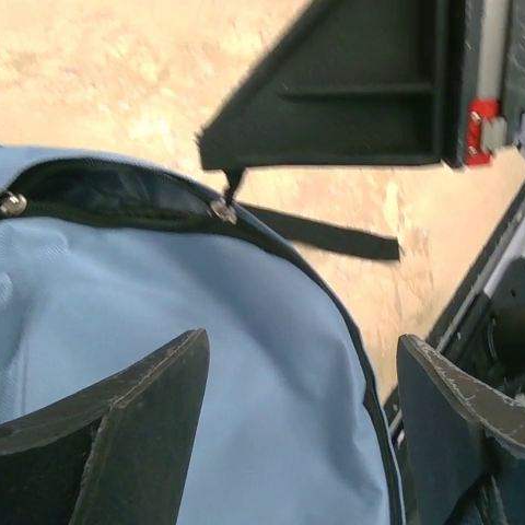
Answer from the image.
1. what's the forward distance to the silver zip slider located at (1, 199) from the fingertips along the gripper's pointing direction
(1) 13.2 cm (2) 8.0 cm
(2)
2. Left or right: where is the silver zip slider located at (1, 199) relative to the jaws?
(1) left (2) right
(1)
